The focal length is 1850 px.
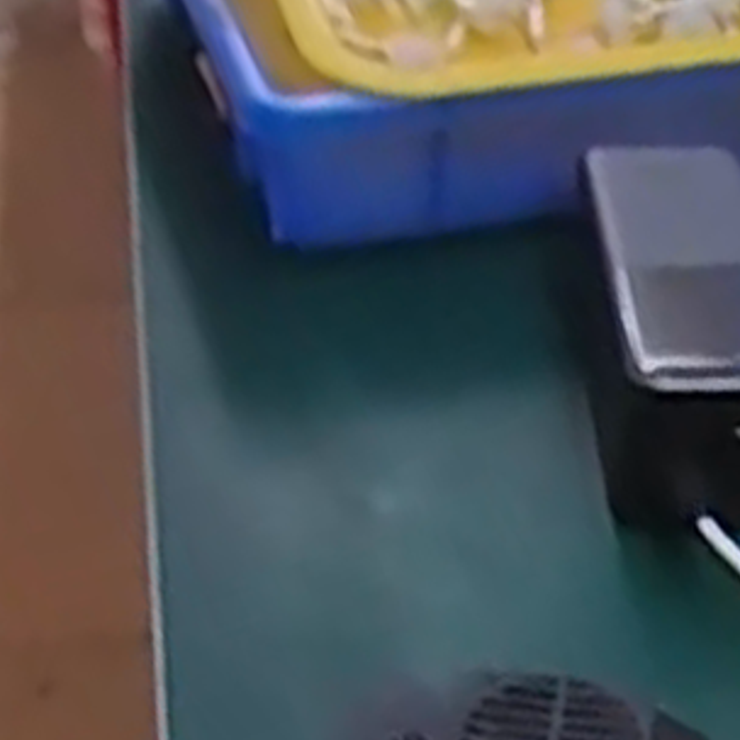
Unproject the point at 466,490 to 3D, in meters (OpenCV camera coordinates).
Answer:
(0.027, 0.034, 0.520)

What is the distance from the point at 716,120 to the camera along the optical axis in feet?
1.918

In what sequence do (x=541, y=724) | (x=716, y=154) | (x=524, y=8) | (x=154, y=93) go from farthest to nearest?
(x=154, y=93) → (x=524, y=8) → (x=716, y=154) → (x=541, y=724)

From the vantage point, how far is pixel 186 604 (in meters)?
0.480

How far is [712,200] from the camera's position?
1.785 feet

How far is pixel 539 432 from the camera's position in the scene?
0.531m

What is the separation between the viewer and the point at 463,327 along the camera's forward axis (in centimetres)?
58.2

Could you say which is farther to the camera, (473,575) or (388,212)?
(388,212)

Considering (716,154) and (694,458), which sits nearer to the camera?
(694,458)

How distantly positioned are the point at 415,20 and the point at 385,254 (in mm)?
86

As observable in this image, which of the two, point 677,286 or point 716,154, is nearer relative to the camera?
point 677,286

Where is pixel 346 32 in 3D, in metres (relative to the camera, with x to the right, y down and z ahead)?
(-0.008, -0.115, 0.634)

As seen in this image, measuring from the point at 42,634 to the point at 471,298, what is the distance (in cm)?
90.7

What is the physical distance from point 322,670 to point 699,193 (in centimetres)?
19.3

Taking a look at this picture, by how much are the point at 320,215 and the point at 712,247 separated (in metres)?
0.139

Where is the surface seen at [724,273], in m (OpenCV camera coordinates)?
(0.100, -0.027, 0.516)

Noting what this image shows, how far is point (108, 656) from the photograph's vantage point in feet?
4.680

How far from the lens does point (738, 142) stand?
22.82 inches

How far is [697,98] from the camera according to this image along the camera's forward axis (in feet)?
1.935

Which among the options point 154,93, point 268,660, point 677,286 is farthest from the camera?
point 154,93

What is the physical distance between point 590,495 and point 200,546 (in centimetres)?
10.6

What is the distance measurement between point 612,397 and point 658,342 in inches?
0.79

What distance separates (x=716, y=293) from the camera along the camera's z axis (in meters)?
0.510
